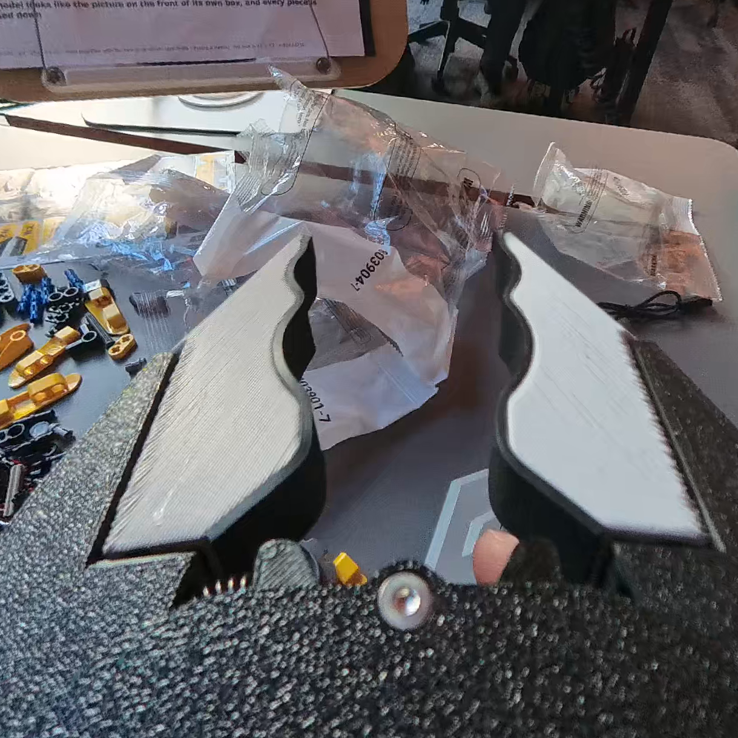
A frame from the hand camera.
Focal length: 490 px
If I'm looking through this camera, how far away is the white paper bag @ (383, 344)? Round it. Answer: 0.28 meters
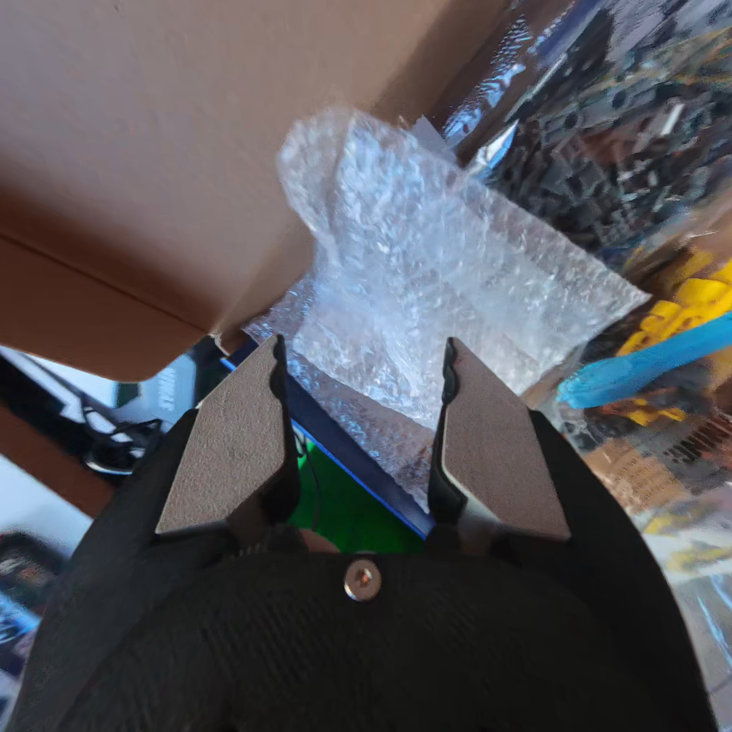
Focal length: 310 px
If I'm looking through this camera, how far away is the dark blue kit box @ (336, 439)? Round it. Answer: 0.21 meters
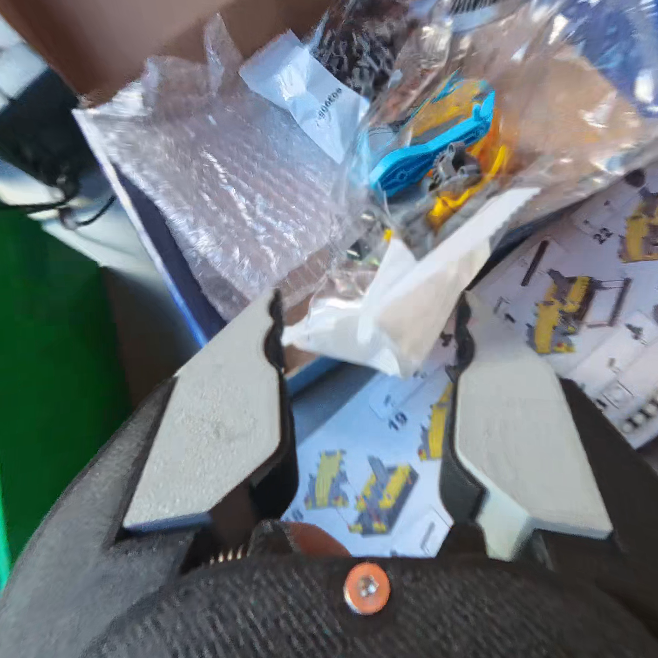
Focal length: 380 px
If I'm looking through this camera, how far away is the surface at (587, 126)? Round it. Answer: 0.21 meters
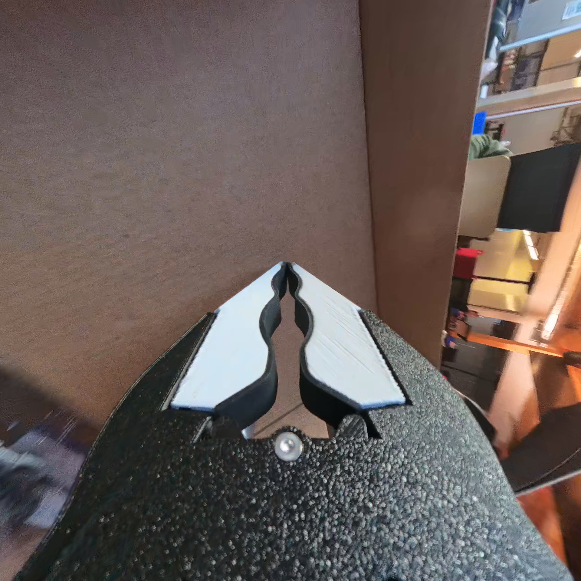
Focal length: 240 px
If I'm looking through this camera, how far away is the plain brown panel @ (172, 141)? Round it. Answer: 0.11 meters
